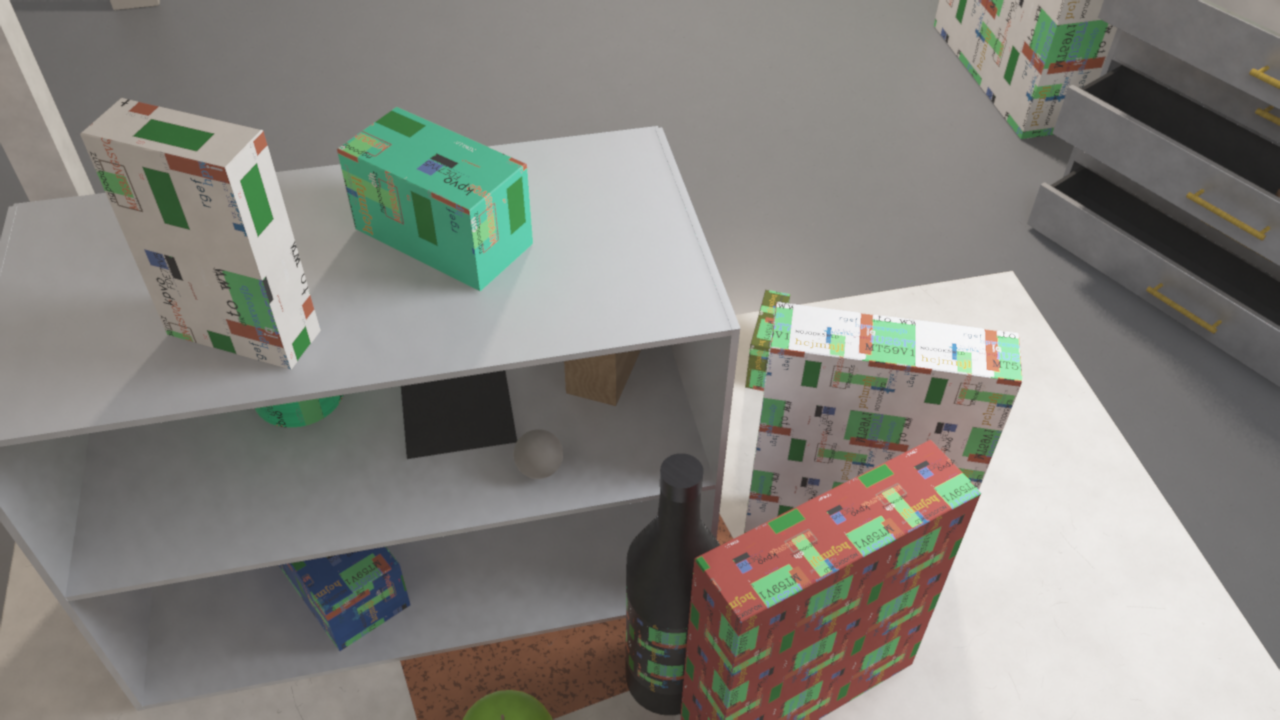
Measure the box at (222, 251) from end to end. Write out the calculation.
True size ≈ 17.7 cm
Opposite edges: (160, 107), (271, 363)
Apparent size = √((271 − 160)² + (363 − 107)²) = 279 px
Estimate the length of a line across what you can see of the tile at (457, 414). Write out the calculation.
True size ≈ 9.0 cm
Opposite edges: (404, 422), (511, 406)
Apparent size = √((511 − 404)² + (422 − 406)²) = 108 px
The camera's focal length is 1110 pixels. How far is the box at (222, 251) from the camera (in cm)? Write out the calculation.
Distance = focal length × true size / apparent size = 1110 × 17.7 / 279 = 70.4 cm
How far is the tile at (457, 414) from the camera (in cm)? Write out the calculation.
Distance = focal length × true size / apparent size = 1110 × 9.0 / 108 = 92.5 cm
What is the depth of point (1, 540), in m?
1.818
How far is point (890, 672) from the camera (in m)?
0.979
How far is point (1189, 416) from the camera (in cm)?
202.8
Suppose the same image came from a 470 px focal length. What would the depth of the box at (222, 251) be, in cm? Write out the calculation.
Distance = focal length × true size / apparent size = 470 × 17.7 / 279 = 29.8 cm
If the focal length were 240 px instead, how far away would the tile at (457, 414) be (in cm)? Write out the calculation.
Distance = focal length × true size / apparent size = 240 × 9.0 / 108 = 20.0 cm
